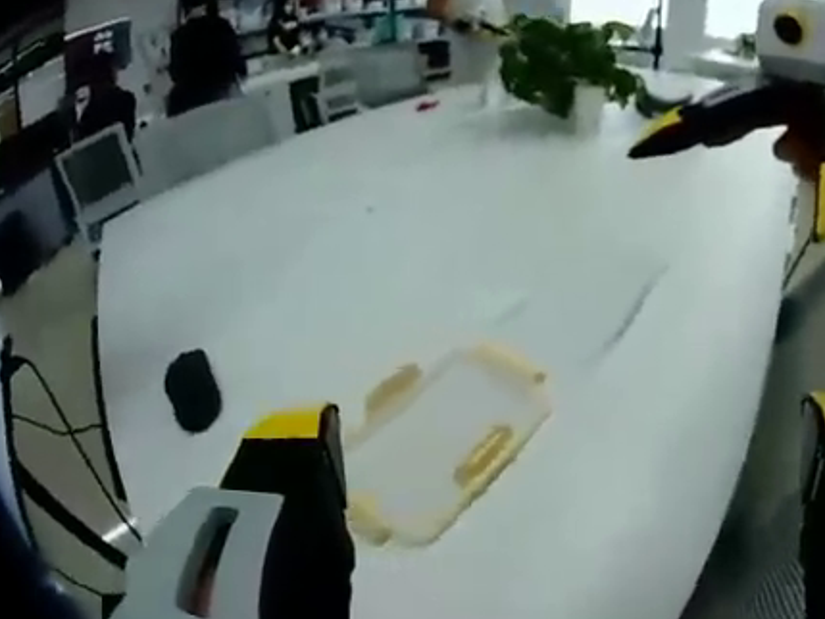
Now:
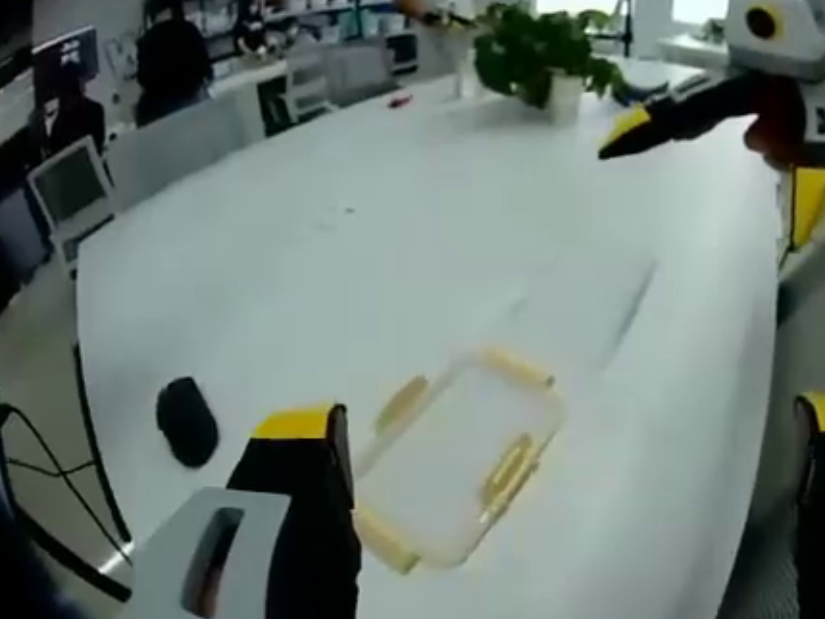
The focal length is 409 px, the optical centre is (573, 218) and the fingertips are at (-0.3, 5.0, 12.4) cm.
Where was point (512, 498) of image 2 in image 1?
[489, 483]
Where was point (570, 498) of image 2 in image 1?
[546, 489]
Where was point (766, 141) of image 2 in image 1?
[795, 149]
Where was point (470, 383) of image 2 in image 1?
[460, 375]
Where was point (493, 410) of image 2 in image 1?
[479, 402]
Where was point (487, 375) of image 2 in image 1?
[478, 369]
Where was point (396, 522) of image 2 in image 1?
[373, 497]
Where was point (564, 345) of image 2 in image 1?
[560, 344]
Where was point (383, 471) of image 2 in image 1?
[367, 453]
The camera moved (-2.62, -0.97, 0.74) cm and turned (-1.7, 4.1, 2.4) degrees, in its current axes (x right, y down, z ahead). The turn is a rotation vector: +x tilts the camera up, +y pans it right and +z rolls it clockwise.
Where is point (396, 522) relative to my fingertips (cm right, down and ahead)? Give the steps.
Match in image 1: (373, 497)
Lens distortion: large, but it has little effect on this depth
Corrected for the turn = (373, 497) rotated by (1.7, -4.1, -2.4) degrees = (352, 498)
Shift in x = 352 - 396 = -44 px
Pixels from centre = 352 - 573 = -221 px
Depth = (focal length * move right - pixels from centre * move ahead) / shift = (409 * (-2.62) - (-221) * 0.74) / (-44) = (-1071.58 - (-163.54)) / (-44) = -908.04 / (-44) = 20.6 cm
Right of the camera ~ -12.4 cm
Down from the camera ~ 21.2 cm
Offset = (right, down, depth) - fingertips = (-12.4, 21.2, 20.6) - (-0.3, 5.0, 12.4) = (-12.1, 16.2, 8.2) cm
Between the fingers? no
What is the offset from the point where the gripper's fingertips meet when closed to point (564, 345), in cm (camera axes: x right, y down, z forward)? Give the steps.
Match in image 1: (560, 344)
Lens distortion: small
Corrected for the turn = (560, 344) rotated by (1.7, -4.1, -2.4) degrees = (536, 332)
Shift in x = 536 - 564 = -28 px
Pixels from centre = 536 - 573 = -37 px
Depth = (focal length * move right - pixels from centre * move ahead) / shift = (409 * (-2.62) - (-37) * 0.74) / (-28) = (-1071.58 - (-27.38)) / (-28) = -1044.2 / (-28) = 37.3 cm
Right of the camera ~ -0.8 cm
Down from the camera ~ 12.0 cm
Offset = (right, down, depth) - fingertips = (-0.8, 12.0, 37.3) - (-0.3, 5.0, 12.4) = (-0.5, 7.0, 24.9) cm
Between the fingers? no
